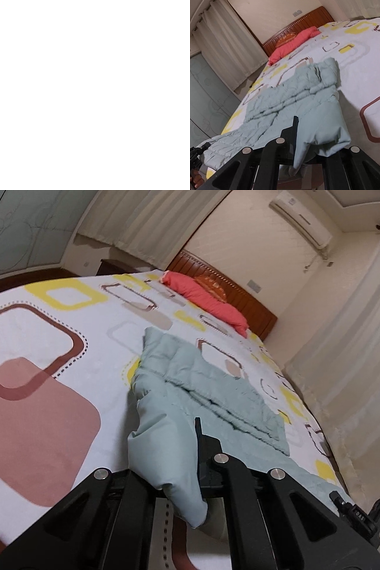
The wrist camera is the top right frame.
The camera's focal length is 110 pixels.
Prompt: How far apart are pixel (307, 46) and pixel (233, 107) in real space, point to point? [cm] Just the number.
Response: 235.5

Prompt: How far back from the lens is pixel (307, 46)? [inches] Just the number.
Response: 39.3

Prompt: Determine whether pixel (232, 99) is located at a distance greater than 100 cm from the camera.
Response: Yes.

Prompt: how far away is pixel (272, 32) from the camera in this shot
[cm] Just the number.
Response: 186.3

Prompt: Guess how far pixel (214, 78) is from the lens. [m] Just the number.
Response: 2.368

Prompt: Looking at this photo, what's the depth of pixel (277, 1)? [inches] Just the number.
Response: 59.2

